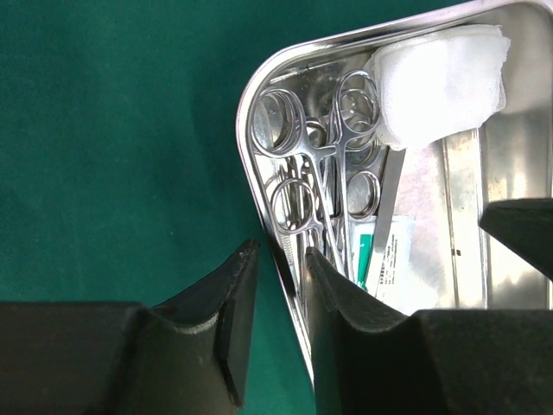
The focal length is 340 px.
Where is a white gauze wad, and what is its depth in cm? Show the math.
Pixel: (441, 82)
Opposite edges: (430, 34), (454, 133)
Apparent size = √((454 − 430)² + (133 − 34)²) = 102 px
True size ≈ 5.0 cm
Distance = focal length × true size ÷ apparent size = 340 × 5.0 ÷ 102 = 16.7 cm
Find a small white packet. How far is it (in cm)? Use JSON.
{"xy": [389, 255], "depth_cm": 19.7}
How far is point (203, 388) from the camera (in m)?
0.063
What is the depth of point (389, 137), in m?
0.169
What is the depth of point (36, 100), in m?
0.128
